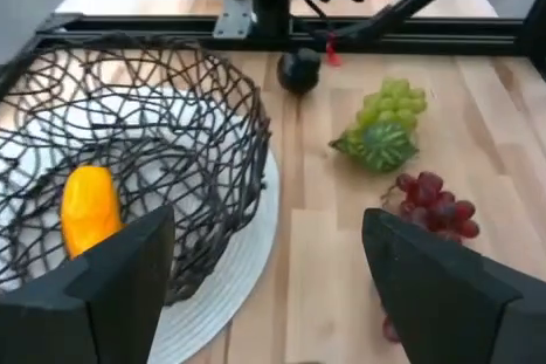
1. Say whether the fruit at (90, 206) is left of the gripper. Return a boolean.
True
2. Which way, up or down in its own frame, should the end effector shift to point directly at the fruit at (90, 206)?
Down
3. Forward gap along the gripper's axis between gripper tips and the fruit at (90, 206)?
About 17.4 centimetres
